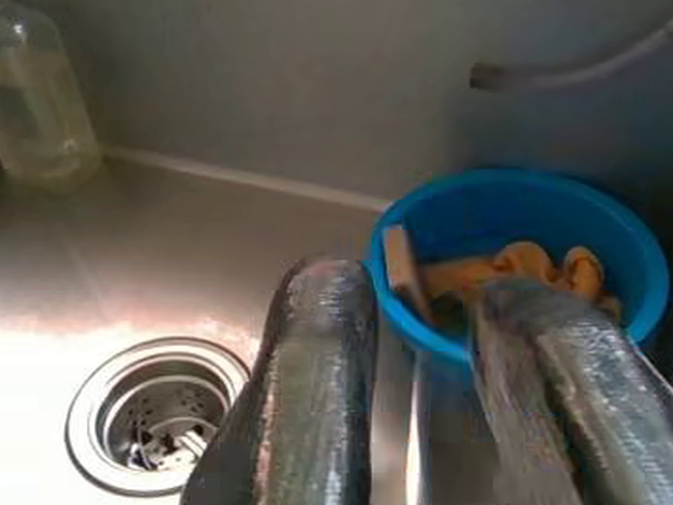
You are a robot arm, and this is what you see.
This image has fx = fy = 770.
What's the distance from my viewpoint to the blue bowl at (x=524, y=232)? Use cm. ~47.2 centimetres
For this image, determine the depth of the surface at (x=107, y=25). Use cm. ~52.2 centimetres
Which one is farther, camera-wise: the surface at (x=584, y=249) or the surface at (x=342, y=454)? the surface at (x=584, y=249)
Which of these two is further from the camera: the surface at (x=355, y=90), the surface at (x=361, y=304)? the surface at (x=355, y=90)
Does the surface at (x=110, y=376) fall at a range of less than 100 centimetres from the camera? yes
If I'm looking through this camera, how far away is the surface at (x=177, y=388)? Use cm. ~43.6 centimetres
